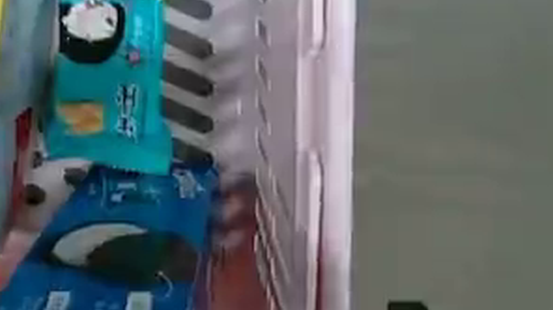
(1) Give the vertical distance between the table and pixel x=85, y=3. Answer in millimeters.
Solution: 37 mm.
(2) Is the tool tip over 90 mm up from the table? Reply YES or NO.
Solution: YES.
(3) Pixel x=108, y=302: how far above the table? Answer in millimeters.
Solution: 141 mm.
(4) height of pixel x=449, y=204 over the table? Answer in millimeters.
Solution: 0 mm.
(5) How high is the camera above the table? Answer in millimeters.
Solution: 342 mm.
